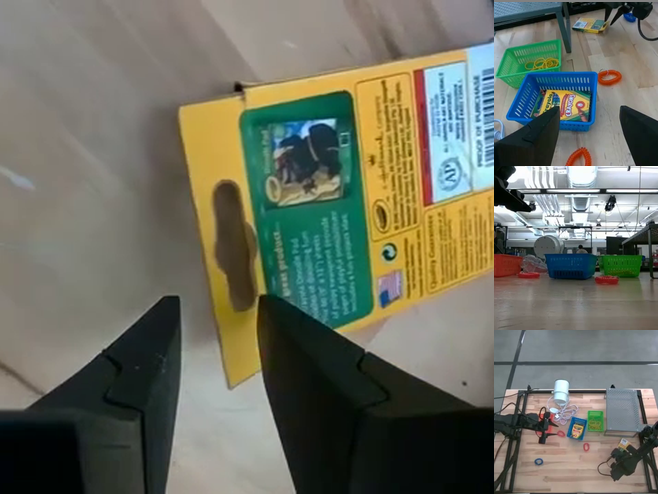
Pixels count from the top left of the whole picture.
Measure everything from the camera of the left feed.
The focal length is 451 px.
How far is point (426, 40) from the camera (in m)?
0.132
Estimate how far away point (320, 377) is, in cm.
7.0
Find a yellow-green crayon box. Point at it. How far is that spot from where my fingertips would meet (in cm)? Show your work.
Where the fingertips would meet: at (232, 321), depth ≈ 10.9 cm
Yellow-green crayon box: at (368, 192), depth ≈ 12.0 cm
Forward = object depth - fingertip depth = 12.0 - 10.9 = 1.1 cm
Right of the fingertips ≈ 3.8 cm
Down from the fingertips ≈ -3.3 cm
Total distance = √(forward² + right² + down²) = √(1.1² + 3.8² + (-3.3)²) = 5.2 cm
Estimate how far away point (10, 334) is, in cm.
10.4
